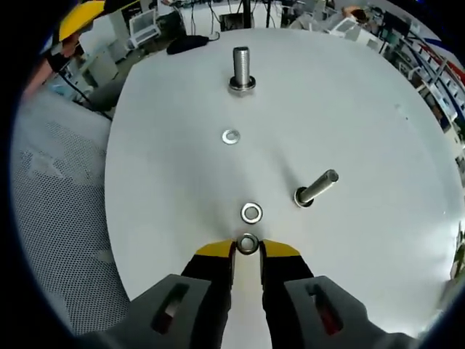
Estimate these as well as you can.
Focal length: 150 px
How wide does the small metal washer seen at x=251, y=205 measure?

Roughly 1.9cm.

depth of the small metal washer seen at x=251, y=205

Roughly 13.6cm.

